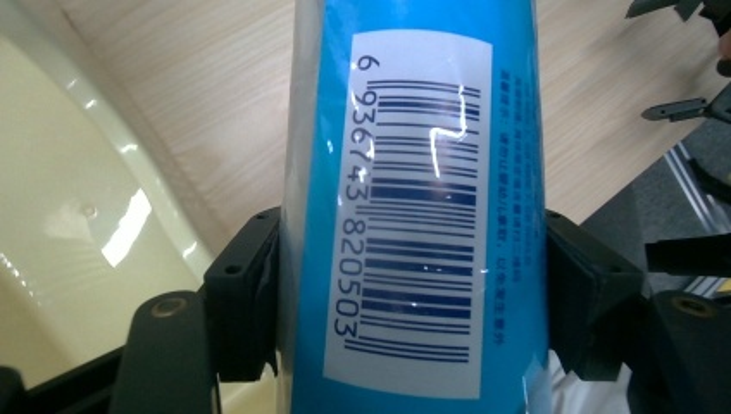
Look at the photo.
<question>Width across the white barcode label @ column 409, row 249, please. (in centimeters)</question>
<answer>2.7</answer>
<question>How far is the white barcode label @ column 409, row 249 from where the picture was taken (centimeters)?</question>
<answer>6.5</answer>
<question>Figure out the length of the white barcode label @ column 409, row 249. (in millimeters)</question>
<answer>64</answer>
